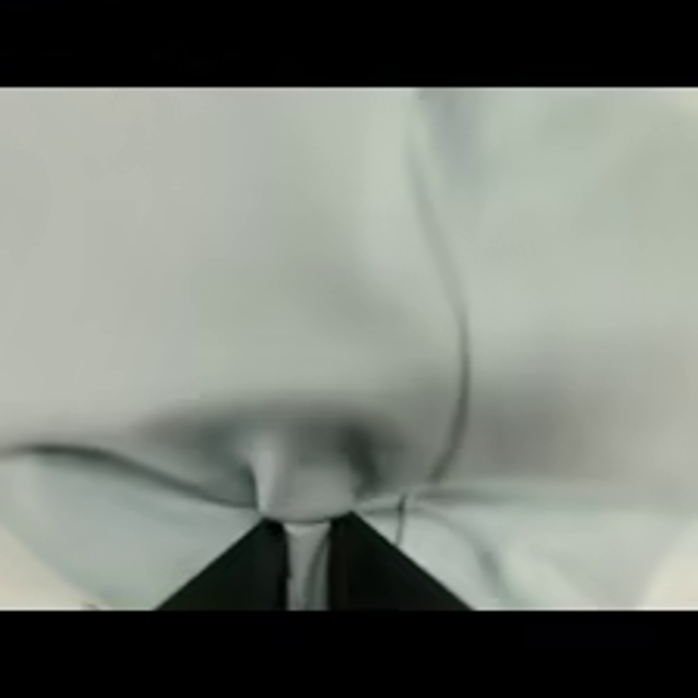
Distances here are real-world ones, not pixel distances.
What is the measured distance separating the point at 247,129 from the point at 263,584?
125 mm

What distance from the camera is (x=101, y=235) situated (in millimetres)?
211

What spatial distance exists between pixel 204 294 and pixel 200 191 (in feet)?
0.097

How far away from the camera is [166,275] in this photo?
212 millimetres

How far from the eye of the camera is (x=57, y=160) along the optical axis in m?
0.204

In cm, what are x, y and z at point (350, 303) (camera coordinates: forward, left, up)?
(21.2, -1.4, 2.5)

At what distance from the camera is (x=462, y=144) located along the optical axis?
0.198 metres

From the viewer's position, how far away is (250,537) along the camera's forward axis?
0.552ft

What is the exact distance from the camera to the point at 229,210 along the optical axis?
0.681ft

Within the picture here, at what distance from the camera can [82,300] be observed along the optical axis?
216mm

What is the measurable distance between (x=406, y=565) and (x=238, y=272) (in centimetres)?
10.2

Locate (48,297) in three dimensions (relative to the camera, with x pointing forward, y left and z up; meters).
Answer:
(0.217, 0.077, 0.027)

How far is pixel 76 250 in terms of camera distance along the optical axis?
0.213 metres

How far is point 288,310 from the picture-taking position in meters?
0.212

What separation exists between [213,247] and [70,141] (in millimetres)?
49

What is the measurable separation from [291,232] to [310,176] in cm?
1.7

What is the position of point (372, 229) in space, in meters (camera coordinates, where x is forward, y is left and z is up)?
(0.207, -0.020, 0.046)

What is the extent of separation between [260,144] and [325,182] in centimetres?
2.1
